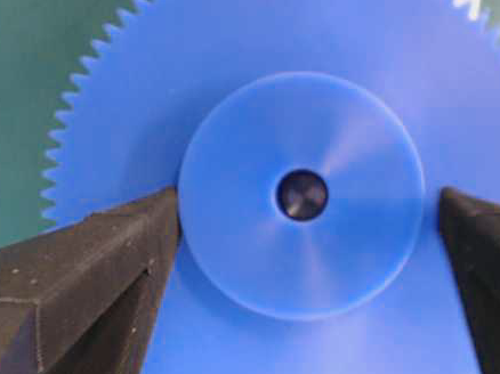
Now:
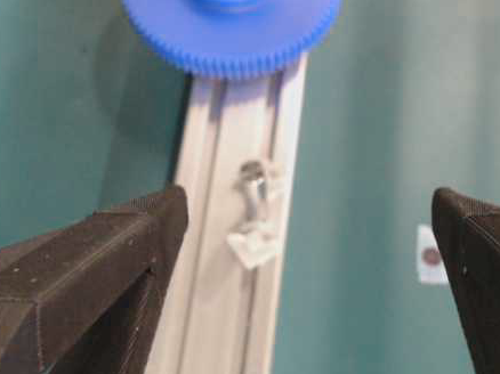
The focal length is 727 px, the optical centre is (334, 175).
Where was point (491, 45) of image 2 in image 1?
out of view
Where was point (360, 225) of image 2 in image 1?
out of view
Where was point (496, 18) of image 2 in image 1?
out of view
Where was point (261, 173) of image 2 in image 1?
out of view
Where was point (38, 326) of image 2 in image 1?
on the gripper
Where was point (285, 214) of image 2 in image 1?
out of view
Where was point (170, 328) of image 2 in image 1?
out of view
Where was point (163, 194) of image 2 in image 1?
on the gripper
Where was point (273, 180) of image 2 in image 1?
out of view
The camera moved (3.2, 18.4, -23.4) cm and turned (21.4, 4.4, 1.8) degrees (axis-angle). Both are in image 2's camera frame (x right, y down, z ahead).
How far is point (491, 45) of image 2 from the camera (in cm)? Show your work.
Same point in image 1: out of view, so can't triangulate
Estimated depth ≈ 46.4 cm
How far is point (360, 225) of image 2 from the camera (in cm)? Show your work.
Same point in image 1: out of view, so can't triangulate
Estimated depth ≈ 40.4 cm
